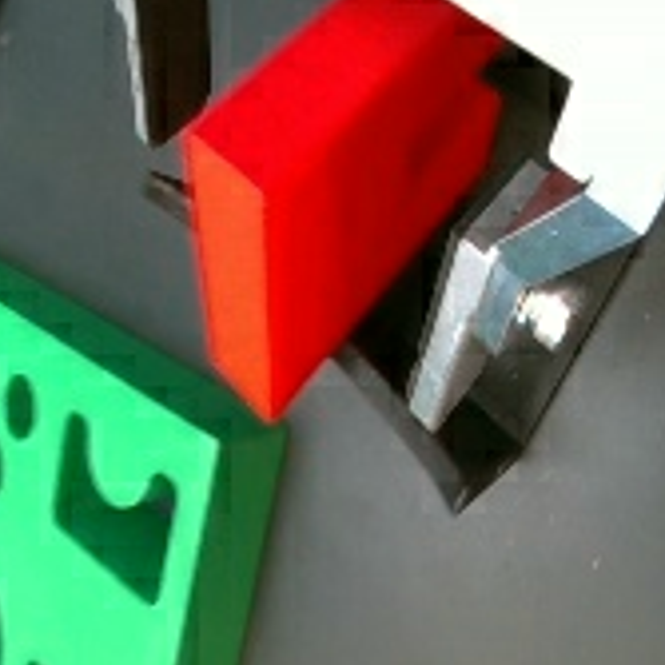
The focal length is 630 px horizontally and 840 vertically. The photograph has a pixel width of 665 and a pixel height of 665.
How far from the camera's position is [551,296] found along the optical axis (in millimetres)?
199

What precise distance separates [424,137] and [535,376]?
7.7cm

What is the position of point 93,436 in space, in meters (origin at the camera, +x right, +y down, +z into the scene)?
(-0.095, 0.031, 0.238)

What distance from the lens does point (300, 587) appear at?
0.832 feet

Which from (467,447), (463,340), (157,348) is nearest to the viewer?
(463,340)

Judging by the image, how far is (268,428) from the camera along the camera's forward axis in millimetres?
248

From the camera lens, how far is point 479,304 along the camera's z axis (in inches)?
4.65

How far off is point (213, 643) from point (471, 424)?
12.3cm

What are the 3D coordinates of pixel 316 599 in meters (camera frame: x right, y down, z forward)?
(-0.007, 0.081, 0.250)

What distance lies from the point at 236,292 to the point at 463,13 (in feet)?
0.237

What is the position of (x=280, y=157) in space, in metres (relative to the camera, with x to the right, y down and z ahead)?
(-0.010, -0.026, 0.124)

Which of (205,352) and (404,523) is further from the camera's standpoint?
(205,352)

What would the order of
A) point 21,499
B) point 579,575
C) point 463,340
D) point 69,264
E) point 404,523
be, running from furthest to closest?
point 69,264, point 21,499, point 404,523, point 579,575, point 463,340

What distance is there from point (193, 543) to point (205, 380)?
6.8 cm

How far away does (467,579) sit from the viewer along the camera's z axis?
0.225m

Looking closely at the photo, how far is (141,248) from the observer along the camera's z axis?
0.959 ft

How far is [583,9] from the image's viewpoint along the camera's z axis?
0.242 ft

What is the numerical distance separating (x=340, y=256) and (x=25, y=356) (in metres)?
0.171

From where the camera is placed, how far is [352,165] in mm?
139

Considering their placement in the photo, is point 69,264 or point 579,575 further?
point 69,264

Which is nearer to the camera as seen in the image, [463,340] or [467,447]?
[463,340]

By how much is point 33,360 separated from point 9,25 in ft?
0.566

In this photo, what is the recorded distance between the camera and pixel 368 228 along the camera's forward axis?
158mm
